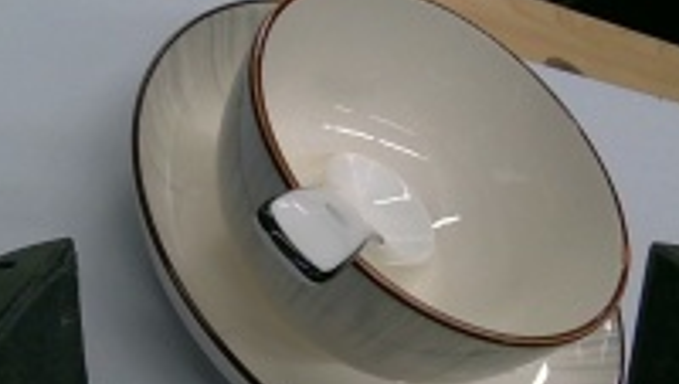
How far off is the spot at (677, 372) from whoever took this picture, in m? Digits only.
Answer:
0.094
Report the depth value at the spot at (483, 151). (in m) Digits only.
Answer:
0.233
Depth to the spot at (568, 151), please. (in m) Digits only.
Answer:
0.227
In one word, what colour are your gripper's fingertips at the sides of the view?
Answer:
Black
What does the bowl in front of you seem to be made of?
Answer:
It looks like glazed ceramic.
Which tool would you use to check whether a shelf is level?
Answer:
A spirit level
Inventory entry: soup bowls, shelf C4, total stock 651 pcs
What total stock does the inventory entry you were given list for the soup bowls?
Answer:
651 pcs
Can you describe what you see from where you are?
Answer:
I see a round bowl sitting on a plate, with a short spoon resting over the bowl's rim. They are on a pale surface, with some light wood at the upper right. The dark tips of my gripper show at the left and right edges.
Which one is more distant from the lens: the white spoon at (347, 219) or the spot at (599, 90)?
Answer:
spot at (599, 90)
